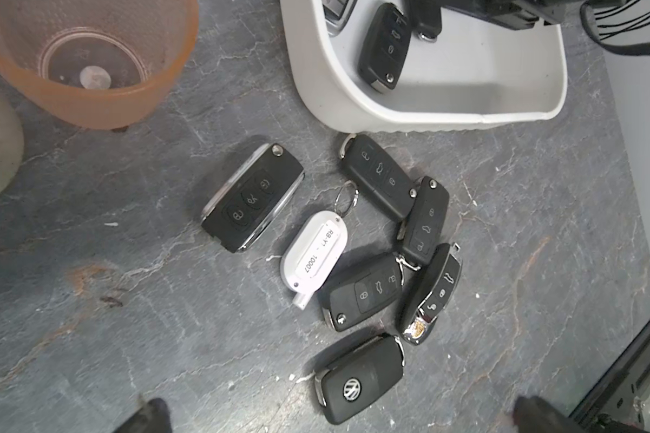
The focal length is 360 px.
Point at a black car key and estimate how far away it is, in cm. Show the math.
Location: (362, 374)
Endpoints: (320, 402), (402, 352)
Apparent size = √((402 − 320)² + (402 − 352)²) = 96 px
Real size ≈ 6.5 cm
Distance from the camera = focal length × real size ÷ apparent size = 360 × 6.5 ÷ 96 = 24.4 cm
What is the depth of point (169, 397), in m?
0.19
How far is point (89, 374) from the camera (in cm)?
17.5
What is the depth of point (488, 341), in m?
0.32
